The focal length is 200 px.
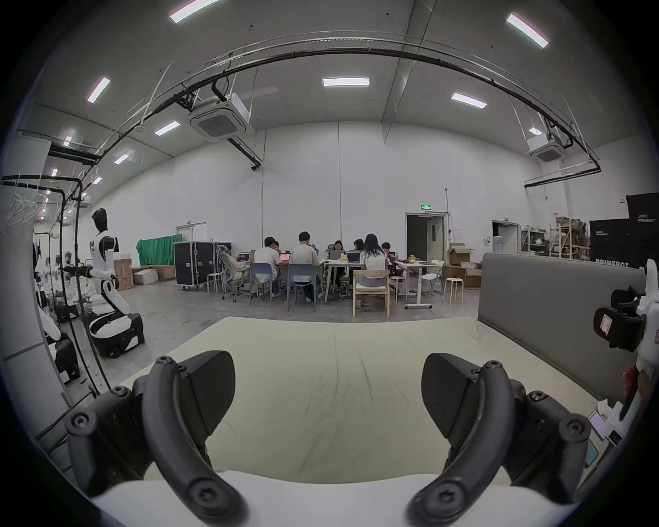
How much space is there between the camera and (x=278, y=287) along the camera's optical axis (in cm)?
389.9

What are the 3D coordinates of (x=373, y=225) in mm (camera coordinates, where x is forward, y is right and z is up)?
(6012, 1386, 1235)

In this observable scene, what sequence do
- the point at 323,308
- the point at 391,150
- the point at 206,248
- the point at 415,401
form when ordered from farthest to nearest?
the point at 391,150
the point at 206,248
the point at 323,308
the point at 415,401

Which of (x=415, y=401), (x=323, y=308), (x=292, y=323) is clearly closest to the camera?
(x=415, y=401)

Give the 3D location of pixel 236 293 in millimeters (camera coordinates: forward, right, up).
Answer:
(4177, -2150, -665)

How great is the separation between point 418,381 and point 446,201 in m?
6.830

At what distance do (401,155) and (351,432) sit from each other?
7177 millimetres

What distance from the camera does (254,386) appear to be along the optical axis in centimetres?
65.7

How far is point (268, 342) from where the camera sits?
3.480 feet

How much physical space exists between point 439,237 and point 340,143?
15.488ft

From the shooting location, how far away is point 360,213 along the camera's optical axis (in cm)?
600.6

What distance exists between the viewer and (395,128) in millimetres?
5634

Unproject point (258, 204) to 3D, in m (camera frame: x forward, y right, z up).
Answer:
(6.177, -2.422, 2.040)

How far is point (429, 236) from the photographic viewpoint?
6702 mm

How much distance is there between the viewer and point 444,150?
557.9cm

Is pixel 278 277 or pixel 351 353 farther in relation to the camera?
pixel 278 277

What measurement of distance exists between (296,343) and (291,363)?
212 millimetres

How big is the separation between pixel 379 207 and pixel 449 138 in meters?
4.228

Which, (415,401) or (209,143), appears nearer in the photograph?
(415,401)

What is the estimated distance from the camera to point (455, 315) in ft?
8.567

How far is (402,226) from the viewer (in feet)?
19.560

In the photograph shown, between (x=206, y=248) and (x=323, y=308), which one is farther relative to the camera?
(x=206, y=248)

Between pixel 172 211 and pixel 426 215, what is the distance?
9.969 m
